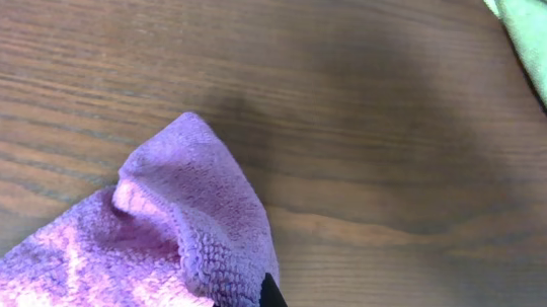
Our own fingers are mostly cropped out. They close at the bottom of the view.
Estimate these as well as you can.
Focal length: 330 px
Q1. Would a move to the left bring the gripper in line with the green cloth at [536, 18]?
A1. No

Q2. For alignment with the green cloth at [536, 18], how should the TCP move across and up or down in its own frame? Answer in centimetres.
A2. It's 24.0 cm right and 8.0 cm up in the gripper's frame.

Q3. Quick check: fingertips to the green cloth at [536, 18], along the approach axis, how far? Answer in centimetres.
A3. Around 23.2 cm forward.

